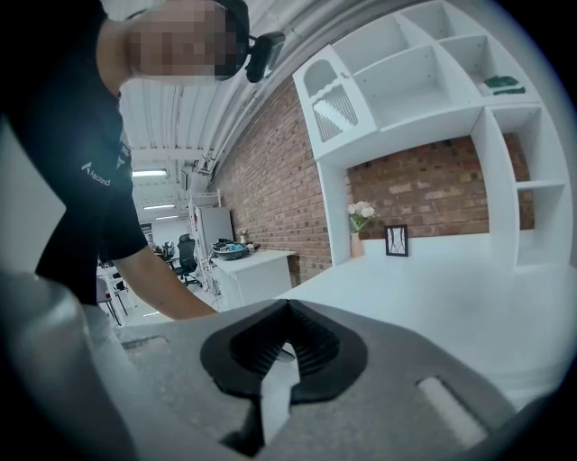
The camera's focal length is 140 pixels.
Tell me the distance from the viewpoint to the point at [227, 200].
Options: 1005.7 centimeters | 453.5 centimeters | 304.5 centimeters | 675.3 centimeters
304.5 centimeters
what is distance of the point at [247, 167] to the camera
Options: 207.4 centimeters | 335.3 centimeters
207.4 centimeters
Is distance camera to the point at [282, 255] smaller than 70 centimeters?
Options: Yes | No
No
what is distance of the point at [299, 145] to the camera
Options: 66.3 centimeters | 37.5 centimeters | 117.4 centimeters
117.4 centimeters
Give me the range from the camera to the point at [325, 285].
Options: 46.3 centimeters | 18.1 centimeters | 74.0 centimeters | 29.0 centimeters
46.3 centimeters
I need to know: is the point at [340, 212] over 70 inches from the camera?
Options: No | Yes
No
